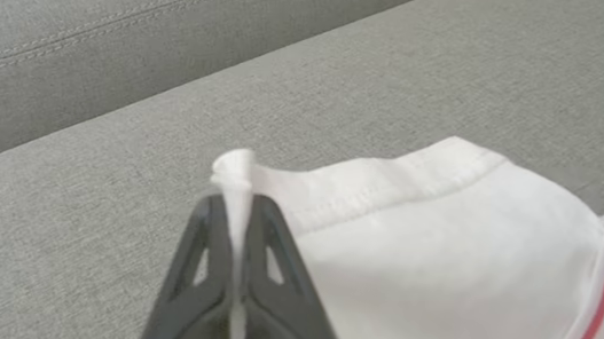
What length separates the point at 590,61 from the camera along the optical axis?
1.041 ft

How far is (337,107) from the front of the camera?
0.29m

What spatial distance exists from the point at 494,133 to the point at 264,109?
11.0cm

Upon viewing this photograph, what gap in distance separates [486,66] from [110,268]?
0.22 m

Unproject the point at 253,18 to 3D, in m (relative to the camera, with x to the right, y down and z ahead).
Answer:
(-0.039, -0.122, 0.450)

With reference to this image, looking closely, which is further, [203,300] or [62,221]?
[62,221]

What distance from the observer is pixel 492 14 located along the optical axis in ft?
1.19

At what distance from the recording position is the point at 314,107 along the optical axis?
0.941ft

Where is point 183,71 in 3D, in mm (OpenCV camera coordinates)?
(-91, -76, 427)

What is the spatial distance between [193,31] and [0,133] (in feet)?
0.52

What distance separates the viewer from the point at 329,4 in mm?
488

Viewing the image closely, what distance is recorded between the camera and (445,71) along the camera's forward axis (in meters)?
0.31

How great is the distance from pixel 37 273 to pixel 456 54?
0.24 m

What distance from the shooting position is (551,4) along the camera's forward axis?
371 mm

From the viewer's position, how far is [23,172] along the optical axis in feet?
0.83

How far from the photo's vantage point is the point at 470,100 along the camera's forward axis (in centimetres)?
28.9

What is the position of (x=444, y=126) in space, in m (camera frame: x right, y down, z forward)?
(0.066, -0.020, 0.274)

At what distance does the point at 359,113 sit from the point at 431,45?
8.3cm

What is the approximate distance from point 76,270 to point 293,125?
0.400 feet
